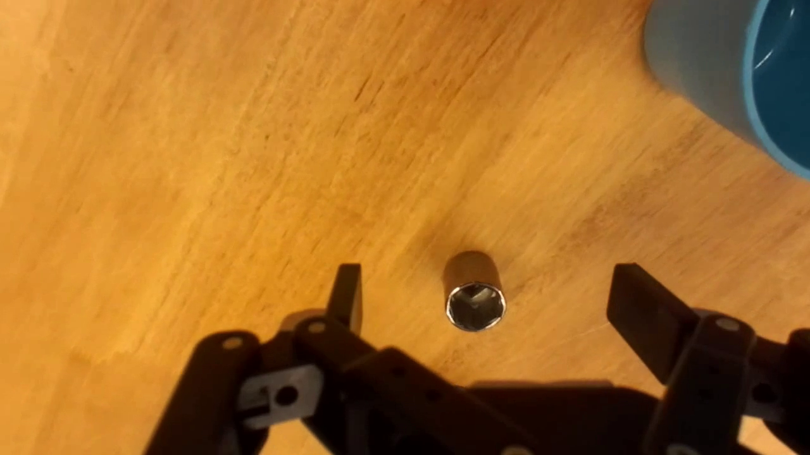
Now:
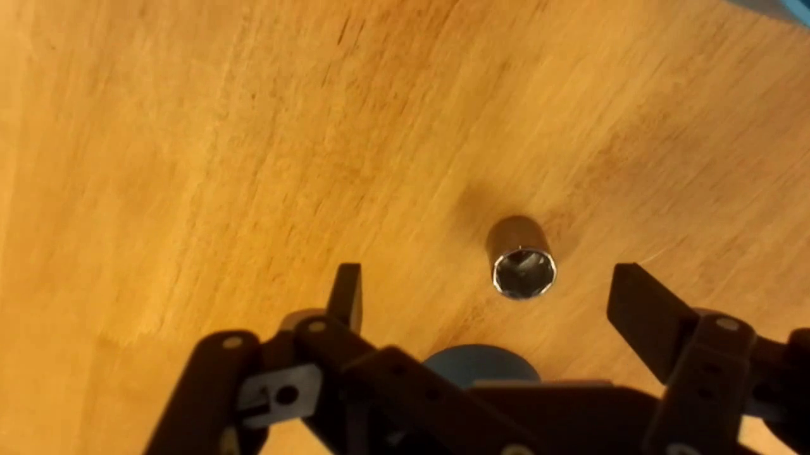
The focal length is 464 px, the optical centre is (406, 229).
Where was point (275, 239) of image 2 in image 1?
[269, 272]
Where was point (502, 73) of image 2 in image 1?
[504, 143]
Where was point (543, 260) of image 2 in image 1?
moved
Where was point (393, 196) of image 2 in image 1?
[390, 242]
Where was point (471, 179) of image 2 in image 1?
[464, 234]
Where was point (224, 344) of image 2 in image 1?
on the gripper
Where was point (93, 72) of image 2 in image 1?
[108, 97]
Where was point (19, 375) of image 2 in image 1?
out of view
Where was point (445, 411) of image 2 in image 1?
on the gripper
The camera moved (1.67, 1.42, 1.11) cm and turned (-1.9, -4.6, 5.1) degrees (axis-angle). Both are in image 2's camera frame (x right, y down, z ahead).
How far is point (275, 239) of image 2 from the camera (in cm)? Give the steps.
Match in image 1: (269, 272)
Lens distortion: small
With the camera's turn undone = (269, 272) rotated by (1.9, 4.6, -5.1) degrees = (312, 266)
Disparity in x = 312 - 275 = 37 px
Pixels from centre = 312 - 406 = -94 px
Depth = (focal length · move right - pixels from centre · move ahead) / disparity = (464 · 1.67 - (-94) · 1.11) / 37 = (774.88 - (-104.34)) / 37 = 879.22 / 37 = 23.8 cm
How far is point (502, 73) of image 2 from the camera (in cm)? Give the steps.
Match in image 1: (504, 143)
Lens distortion: small
With the camera's turn undone = (504, 143) rotated by (1.9, 4.6, -5.1) degrees = (535, 115)
Disparity in y = 115 - 73 = 42 px
Pixels from centre = 115 - 229 = -114 px
Depth = (focal length · move down - pixels from centre · move ahead) / disparity = (464 · 1.42 - (-114) · 1.11) / 42 = (658.88 - (-126.54)) / 42 = 785.42 / 42 = 18.7 cm
